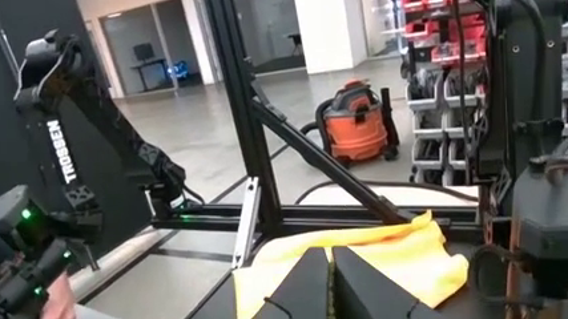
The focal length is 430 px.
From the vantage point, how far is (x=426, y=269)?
0.526 metres

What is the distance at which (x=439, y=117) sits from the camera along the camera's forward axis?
209.7cm

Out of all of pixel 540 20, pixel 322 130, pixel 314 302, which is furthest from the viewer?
pixel 322 130

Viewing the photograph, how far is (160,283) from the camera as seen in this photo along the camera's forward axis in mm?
2247

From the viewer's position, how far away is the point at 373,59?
546.6 centimetres

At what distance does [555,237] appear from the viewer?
252 mm

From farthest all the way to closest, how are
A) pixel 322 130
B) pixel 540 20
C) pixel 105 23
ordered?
pixel 105 23, pixel 322 130, pixel 540 20

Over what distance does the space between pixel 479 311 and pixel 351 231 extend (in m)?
0.191

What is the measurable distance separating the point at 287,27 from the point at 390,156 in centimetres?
284.3

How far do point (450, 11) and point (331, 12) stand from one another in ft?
10.689

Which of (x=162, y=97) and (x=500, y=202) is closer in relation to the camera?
(x=500, y=202)

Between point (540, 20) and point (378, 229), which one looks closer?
point (540, 20)

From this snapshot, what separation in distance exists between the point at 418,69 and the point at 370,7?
341.5 centimetres

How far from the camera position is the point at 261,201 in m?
0.725

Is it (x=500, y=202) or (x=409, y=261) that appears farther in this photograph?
(x=409, y=261)

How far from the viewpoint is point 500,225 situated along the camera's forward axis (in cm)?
33.5

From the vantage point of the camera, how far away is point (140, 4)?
16.279 feet

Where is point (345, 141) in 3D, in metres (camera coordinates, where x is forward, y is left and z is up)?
(3.048, -0.429, 0.121)

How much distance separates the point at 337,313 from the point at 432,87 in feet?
7.182

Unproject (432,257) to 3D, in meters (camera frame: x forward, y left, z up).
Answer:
(0.543, -0.191, -0.126)

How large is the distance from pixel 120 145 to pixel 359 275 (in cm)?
71.6

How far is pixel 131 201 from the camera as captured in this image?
2879 mm

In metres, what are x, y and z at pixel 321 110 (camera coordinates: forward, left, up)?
(3.246, -0.276, 0.355)
